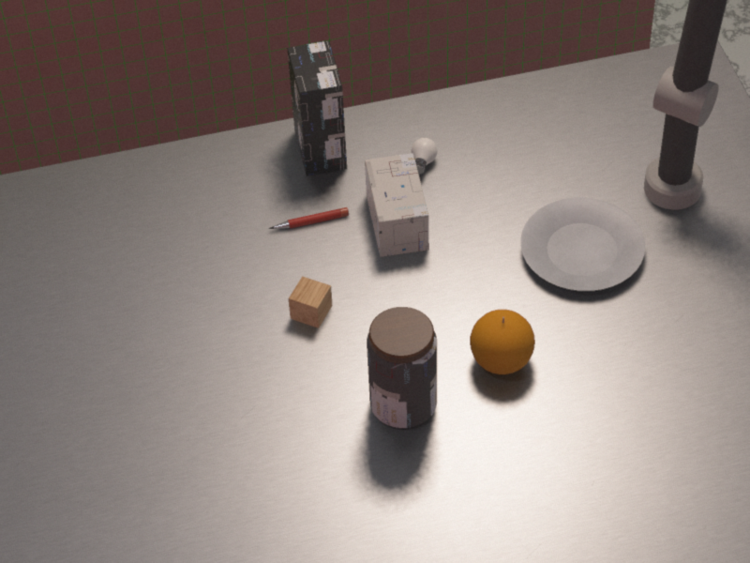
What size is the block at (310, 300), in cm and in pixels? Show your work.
Physical size ≈ 5.6 cm
Edges: (303, 322), (317, 282)
Size in pixels = √((317 − 303)² + (322 − 282)²) = 42 px
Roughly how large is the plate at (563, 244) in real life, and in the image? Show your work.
Physical size ≈ 16.7 cm
Edges: (520, 244), (644, 244)
Size in pixels = 644 − 520 = 124 px
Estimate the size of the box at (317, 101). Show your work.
Physical size ≈ 18.6 cm
Edges: (312, 43), (324, 172)
Size in pixels = √((324 − 312)² + (172 − 43)²) = 130 px
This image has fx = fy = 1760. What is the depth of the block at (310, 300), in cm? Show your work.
Depth = focal length × physical size / size in pixels = 1760 × 5.6 / 42 = 234.7 cm
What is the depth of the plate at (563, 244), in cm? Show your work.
Depth = focal length × physical size / size in pixels = 1760 × 16.7 / 124 = 237.0 cm
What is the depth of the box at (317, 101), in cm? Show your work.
Depth = focal length × physical size / size in pixels = 1760 × 18.6 / 130 = 251.8 cm
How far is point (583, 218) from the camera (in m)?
2.436
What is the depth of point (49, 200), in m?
2.498
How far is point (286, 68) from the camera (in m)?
2.869
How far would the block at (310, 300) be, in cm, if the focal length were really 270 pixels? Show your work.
Depth = focal length × physical size / size in pixels = 270 × 5.6 / 42 = 36.0 cm
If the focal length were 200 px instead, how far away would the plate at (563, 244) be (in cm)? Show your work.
Depth = focal length × physical size / size in pixels = 200 × 16.7 / 124 = 26.9 cm
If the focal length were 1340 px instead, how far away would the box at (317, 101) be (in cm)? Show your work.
Depth = focal length × physical size / size in pixels = 1340 × 18.6 / 130 = 191.7 cm
